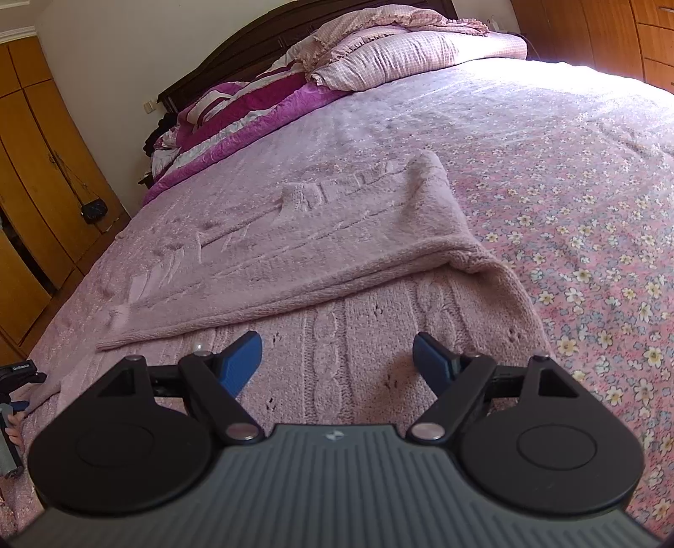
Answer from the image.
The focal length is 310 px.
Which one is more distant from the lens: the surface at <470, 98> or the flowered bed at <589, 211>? the surface at <470, 98>
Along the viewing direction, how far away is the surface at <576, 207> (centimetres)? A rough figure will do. 19cm
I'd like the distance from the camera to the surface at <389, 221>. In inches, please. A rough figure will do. 9in
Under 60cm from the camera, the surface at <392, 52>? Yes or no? no
